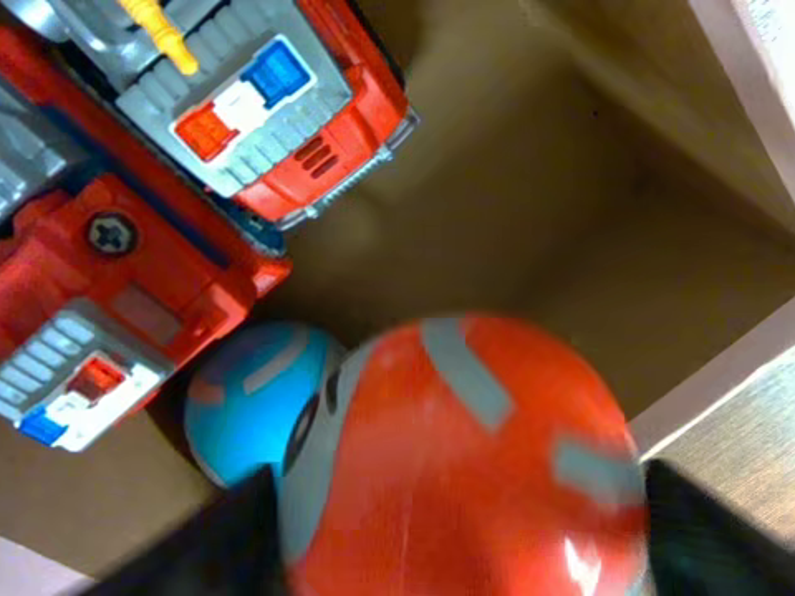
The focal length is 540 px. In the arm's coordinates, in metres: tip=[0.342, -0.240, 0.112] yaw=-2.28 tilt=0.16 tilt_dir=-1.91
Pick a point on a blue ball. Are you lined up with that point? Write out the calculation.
Blue ball: pixel (269, 366)
Going straight down, the gripper lands at: (420, 268)
Error right in the image ≈ -0.049 m
Error up in the image ≈ -0.014 m
Image right, in the arm's axes = (cos(yaw), sin(yaw)) = (cos(-2.28), sin(-2.28)) = (-0.651, -0.759)
Image up, in the arm's axes = (-sin(yaw), cos(yaw)) = (0.759, -0.651)
Move = error right × image right + error up × image up = -0.049 × (-0.651, -0.759) + (-0.014) × (0.759, -0.651) = (0.021, 0.046) m
Goal = tip + move = (0.342, -0.240) + (0.021, 0.046) = (0.363, -0.194) m
Distance to move = √(0.021² + 0.046²) = 0.051 m
Lined up (within 0.02 m)? 0.051 ≥ 0.02, so no
